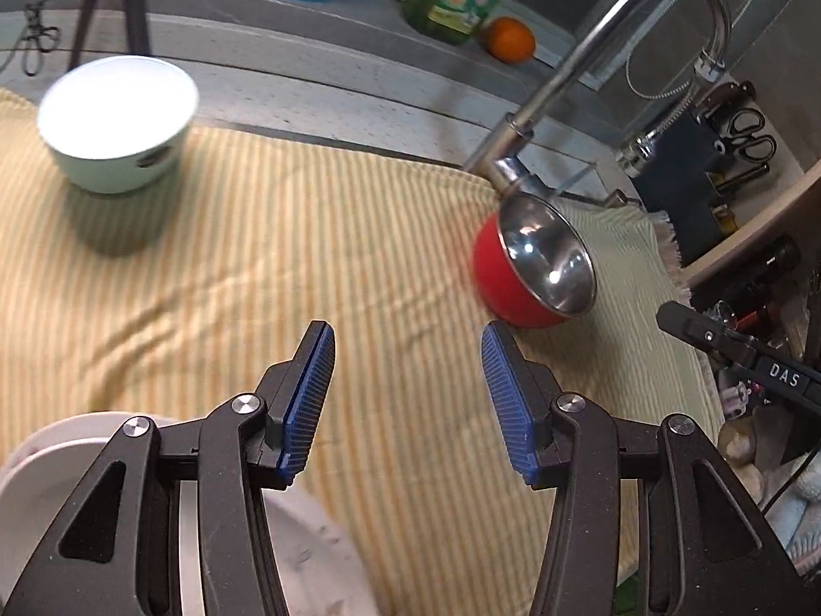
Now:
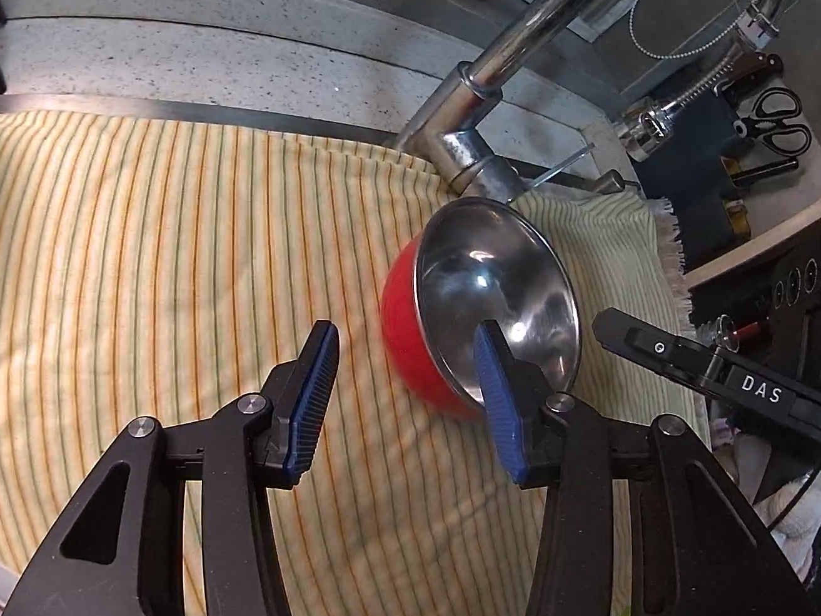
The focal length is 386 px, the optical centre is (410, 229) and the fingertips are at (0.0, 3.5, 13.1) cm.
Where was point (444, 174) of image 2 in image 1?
[498, 188]
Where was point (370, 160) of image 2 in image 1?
[451, 177]
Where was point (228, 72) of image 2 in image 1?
[339, 117]
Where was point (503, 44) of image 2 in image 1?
[536, 97]
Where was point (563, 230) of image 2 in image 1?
[581, 231]
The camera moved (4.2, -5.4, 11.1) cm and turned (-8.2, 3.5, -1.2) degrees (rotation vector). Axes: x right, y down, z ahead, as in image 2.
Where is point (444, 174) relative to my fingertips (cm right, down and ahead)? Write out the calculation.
Same point in image 1: (498, 188)
Lens distortion: small
With the camera's turn undone = (498, 188) rotated by (8.2, -3.5, 1.2) degrees = (477, 133)
Disparity in y = 133 - 174 = -41 px
Pixels from centre = 133 - 229 = -96 px
Depth = (focal length * move down - pixels from centre * move ahead) / disparity = (386 * (-5.4) - (-96) * 11.1) / (-41) = (-2084.4 - (-1065.6)) / (-41) = -1018.8 / (-41) = 24.8 cm
Right of the camera = (x - centre x) * depth / focal length = (444 - 410) * 24.8 / 386 = 2.2 cm
Down from the camera = (y - centre y) * depth / focal length = (174 - 229) * 24.8 / 386 = -3.5 cm
Offset = (right, down, depth) - fingertips = (2.2, -3.5, 24.8) - (0.0, 3.5, 13.1) = (2.2, -7.0, 11.7) cm
Between the fingers? no
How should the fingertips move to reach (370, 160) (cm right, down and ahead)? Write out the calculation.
Same point in image 1: (451, 177)
Lens distortion: small
With the camera's turn undone = (451, 177) rotated by (8.2, -3.5, 1.2) degrees = (430, 120)
Disparity in x = 430 - 370 = 60 px
Pixels from centre = 430 - 410 = 20 px
Depth = (focal length * move right - pixels from centre * move ahead) / disparity = (386 * 4.2 - 20 * 11.1) / 60 = (1621.2 - 222) / 60 = 1399.2 / 60 = 23.3 cm
Right of the camera = (x - centre x) * depth / focal length = (370 - 410) * 23.3 / 386 = -2.4 cm
Down from the camera = (y - centre y) * depth / focal length = (160 - 229) * 23.3 / 386 = -4.2 cm
Offset = (right, down, depth) - fingertips = (-2.4, -4.2, 23.3) - (0.0, 3.5, 13.1) = (-2.4, -7.7, 10.2) cm
Between the fingers? no
